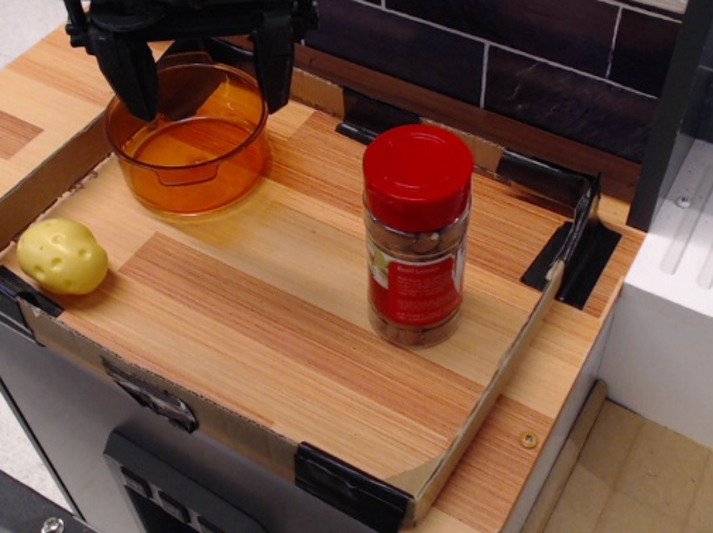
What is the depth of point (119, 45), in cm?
34.1
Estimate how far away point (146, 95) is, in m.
0.37
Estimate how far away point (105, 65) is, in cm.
34.8
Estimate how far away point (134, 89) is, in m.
0.36
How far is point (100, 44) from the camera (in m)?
0.34
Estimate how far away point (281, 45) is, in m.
0.35
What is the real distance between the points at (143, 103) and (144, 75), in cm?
1.3
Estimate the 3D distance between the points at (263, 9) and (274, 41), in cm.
1.5
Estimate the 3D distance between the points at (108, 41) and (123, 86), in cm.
2.5
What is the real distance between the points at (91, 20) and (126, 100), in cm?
3.9
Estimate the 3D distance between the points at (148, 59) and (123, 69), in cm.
3.0
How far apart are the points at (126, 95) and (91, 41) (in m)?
0.03
